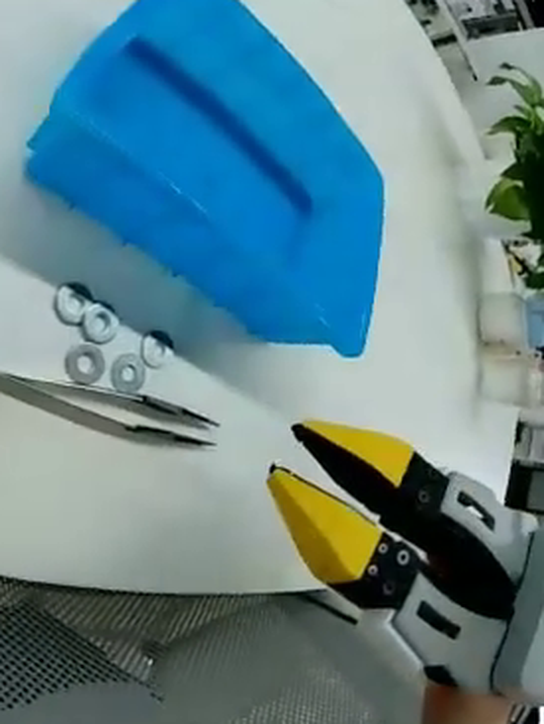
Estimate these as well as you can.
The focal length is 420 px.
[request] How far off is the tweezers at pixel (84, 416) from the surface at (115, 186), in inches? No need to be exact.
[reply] 3 inches
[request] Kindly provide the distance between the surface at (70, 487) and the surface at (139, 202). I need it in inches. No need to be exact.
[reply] 4 inches
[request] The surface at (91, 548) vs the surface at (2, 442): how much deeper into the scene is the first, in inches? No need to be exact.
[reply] 1 inch
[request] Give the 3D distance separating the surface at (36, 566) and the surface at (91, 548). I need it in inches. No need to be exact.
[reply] 1 inch
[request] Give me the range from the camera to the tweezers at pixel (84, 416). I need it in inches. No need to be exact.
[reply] 6 inches
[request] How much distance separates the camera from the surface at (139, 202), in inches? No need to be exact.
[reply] 5 inches
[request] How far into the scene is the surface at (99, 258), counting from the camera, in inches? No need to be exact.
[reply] 6 inches
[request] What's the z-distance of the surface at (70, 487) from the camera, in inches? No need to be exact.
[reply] 5 inches
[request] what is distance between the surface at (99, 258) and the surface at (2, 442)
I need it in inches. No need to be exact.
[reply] 3 inches
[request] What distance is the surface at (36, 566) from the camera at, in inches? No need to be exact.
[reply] 5 inches
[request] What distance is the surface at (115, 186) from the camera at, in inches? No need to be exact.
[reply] 5 inches
